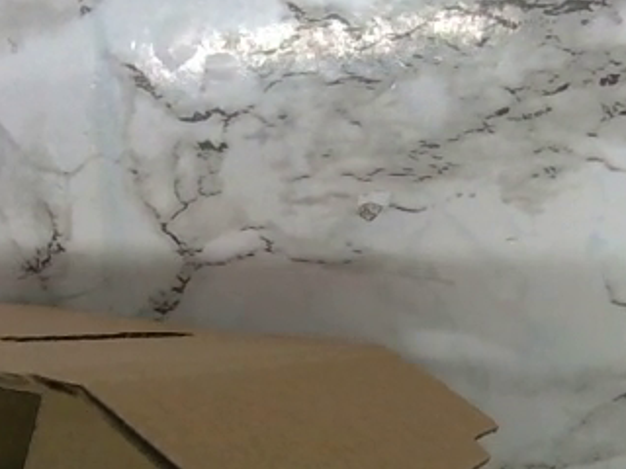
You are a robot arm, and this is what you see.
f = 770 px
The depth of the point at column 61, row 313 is 7.1 inches.
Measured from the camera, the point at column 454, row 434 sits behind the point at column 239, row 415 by 1.2 inches.
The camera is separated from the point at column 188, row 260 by 6.9 inches.
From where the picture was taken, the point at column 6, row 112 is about 7.3 inches away.
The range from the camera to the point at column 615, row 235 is 5.6 inches.
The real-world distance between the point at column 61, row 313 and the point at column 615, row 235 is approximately 4.8 inches.
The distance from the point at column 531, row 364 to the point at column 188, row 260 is 3.1 inches.
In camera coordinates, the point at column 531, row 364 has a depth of 5.9 inches.
